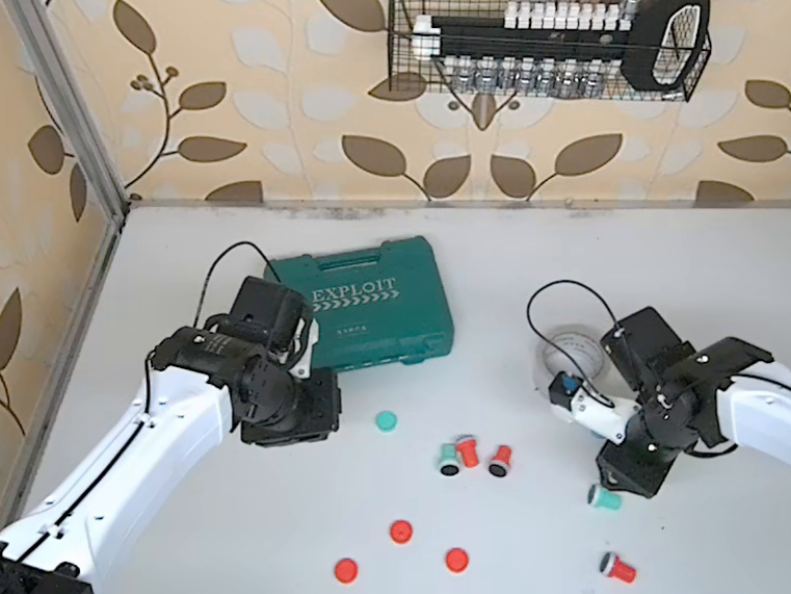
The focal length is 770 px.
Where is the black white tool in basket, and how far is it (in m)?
(660, 42), 0.850 m
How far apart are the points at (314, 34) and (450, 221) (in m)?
0.366
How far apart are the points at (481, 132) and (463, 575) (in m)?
0.631
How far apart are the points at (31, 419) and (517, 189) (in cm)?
78.7
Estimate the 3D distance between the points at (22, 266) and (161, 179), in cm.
27.1
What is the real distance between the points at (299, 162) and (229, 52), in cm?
21.3
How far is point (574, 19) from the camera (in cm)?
83.5
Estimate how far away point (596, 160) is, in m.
1.202
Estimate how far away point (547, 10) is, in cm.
82.2
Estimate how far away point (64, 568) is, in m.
0.433
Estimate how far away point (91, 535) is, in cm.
45.3
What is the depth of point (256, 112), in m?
1.132
